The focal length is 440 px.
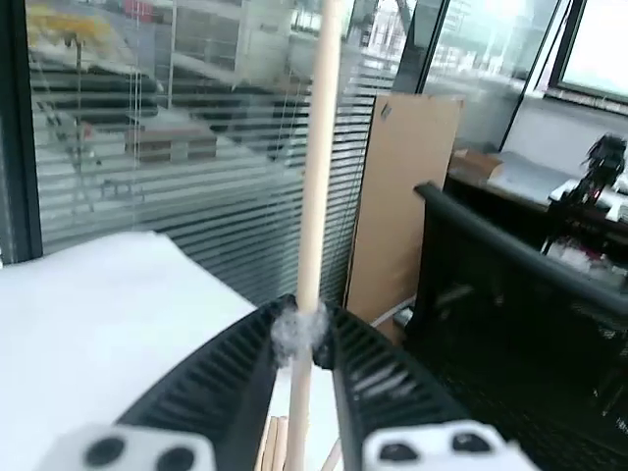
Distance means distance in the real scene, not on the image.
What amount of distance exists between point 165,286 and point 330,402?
0.28m

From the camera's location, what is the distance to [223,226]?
0.91 m

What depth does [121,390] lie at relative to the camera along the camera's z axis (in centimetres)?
45.7

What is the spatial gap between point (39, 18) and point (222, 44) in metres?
0.28

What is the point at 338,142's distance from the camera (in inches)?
42.55

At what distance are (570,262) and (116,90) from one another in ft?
3.89

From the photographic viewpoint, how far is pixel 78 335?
506mm

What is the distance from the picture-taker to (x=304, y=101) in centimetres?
93.9

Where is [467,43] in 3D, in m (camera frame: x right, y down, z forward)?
(0.450, -0.601, 1.389)

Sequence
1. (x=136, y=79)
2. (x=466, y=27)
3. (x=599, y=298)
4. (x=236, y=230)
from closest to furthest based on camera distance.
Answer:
(x=599, y=298) → (x=136, y=79) → (x=236, y=230) → (x=466, y=27)

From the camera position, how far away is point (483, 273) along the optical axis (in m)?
0.58

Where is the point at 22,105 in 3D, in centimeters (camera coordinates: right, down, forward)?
(-35.1, -15.2, 51.4)

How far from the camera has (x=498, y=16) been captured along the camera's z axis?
148.4cm

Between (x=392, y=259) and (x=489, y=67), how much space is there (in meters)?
0.81

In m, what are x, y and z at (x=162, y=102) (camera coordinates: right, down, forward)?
(-0.253, -0.210, 0.698)

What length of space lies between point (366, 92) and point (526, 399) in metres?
0.76

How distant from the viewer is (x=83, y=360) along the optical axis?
478mm

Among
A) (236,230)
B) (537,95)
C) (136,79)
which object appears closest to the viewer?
(136,79)

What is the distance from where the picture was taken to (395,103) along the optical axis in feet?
3.83

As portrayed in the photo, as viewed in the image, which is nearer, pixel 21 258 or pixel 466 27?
pixel 21 258

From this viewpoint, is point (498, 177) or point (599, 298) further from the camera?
point (498, 177)

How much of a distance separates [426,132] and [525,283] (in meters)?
0.87

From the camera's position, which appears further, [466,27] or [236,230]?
[466,27]
